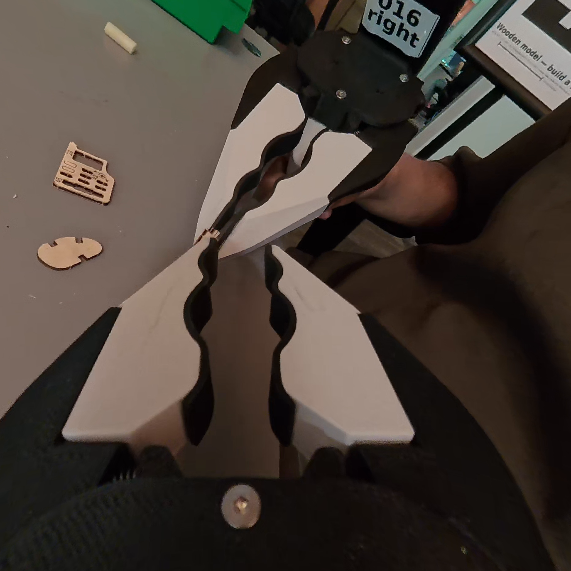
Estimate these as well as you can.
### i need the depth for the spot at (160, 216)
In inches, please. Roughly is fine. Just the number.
8

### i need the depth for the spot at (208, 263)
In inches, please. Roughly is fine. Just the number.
5

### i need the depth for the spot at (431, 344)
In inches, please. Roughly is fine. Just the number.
9

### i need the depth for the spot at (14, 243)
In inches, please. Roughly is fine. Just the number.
5

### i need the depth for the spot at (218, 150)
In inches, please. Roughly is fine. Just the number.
11

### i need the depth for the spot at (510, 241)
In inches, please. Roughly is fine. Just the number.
10

